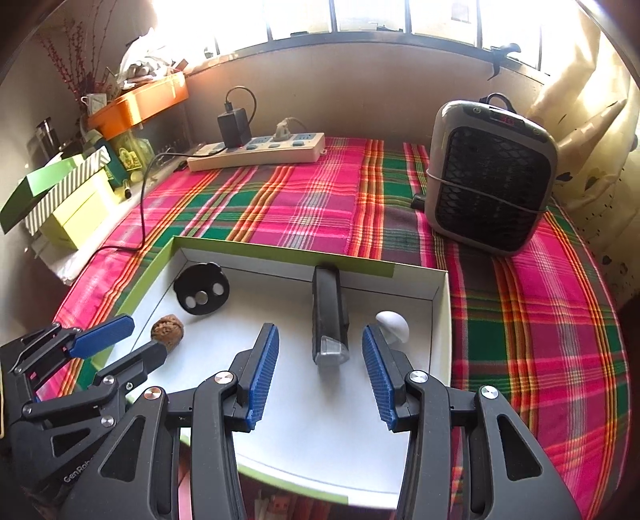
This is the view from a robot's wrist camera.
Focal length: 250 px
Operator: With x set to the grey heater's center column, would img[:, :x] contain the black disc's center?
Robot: yes
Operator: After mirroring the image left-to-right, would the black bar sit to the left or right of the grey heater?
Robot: right
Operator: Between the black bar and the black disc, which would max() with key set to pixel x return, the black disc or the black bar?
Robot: the black bar
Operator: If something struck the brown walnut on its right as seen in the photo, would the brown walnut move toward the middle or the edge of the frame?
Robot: the edge
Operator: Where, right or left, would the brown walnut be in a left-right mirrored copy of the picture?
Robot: right
